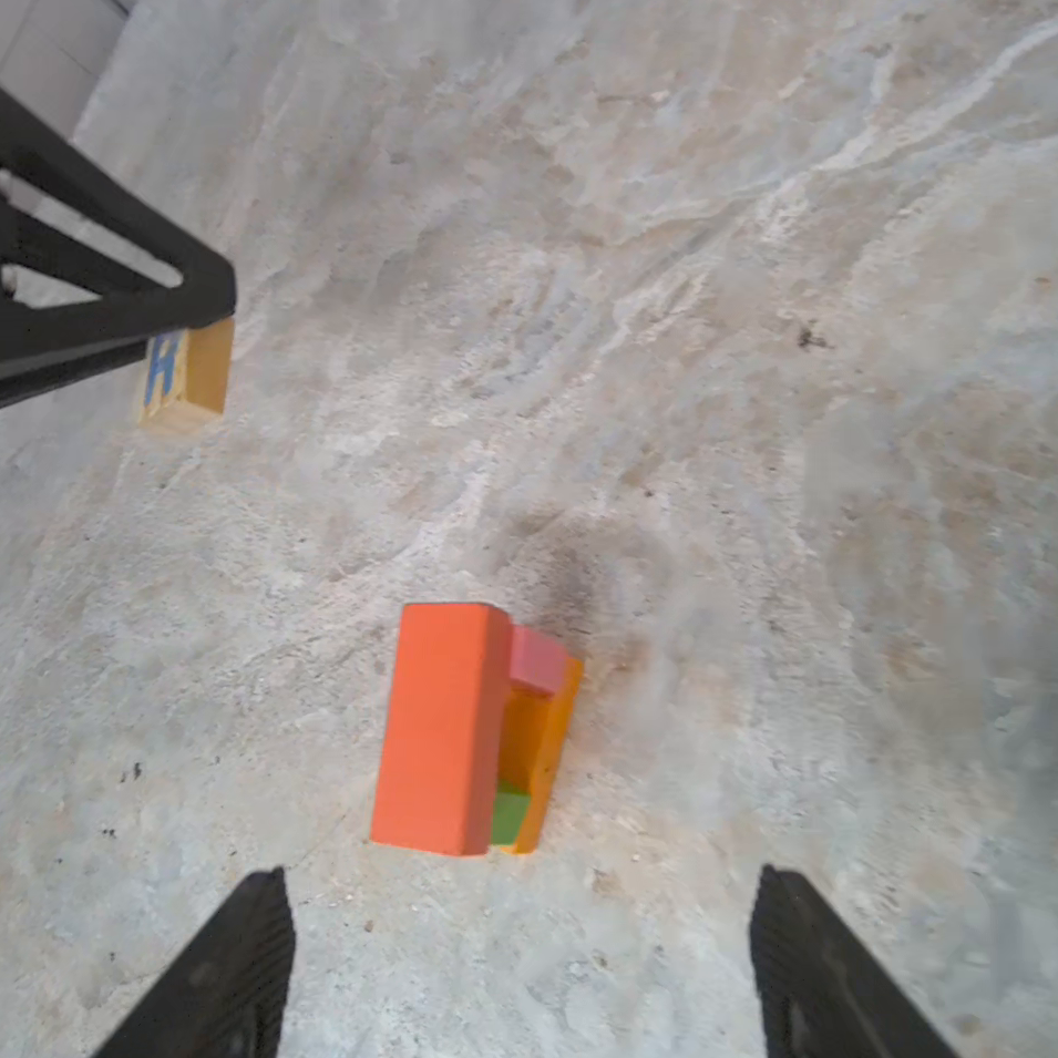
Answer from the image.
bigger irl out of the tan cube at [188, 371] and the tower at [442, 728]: the tower
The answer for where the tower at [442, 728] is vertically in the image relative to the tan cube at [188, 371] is down.
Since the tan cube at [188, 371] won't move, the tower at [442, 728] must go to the left in the image to meet it.
